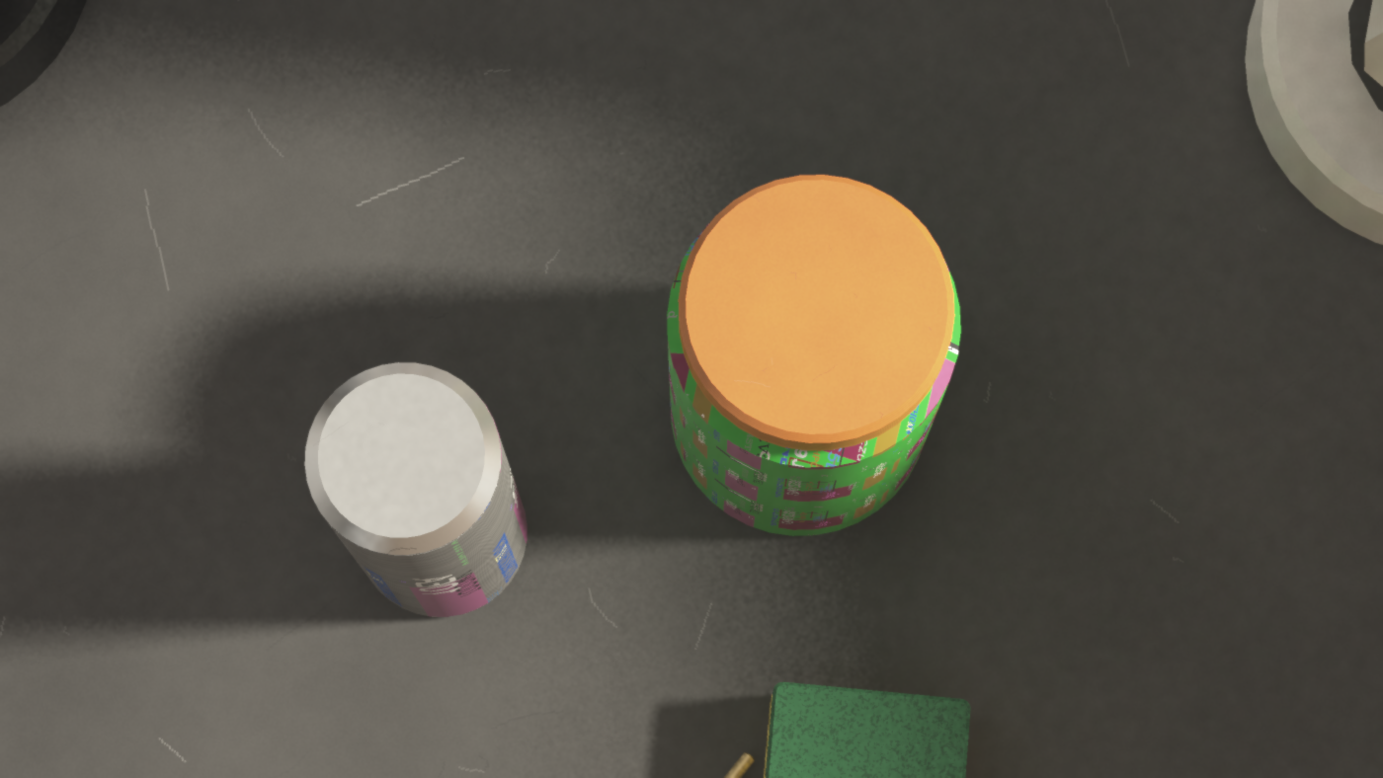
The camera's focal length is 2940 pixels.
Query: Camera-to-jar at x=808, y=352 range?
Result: 78.7 cm
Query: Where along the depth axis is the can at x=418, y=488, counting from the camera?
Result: 78.9 cm
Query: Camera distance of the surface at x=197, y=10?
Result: 95.8 cm
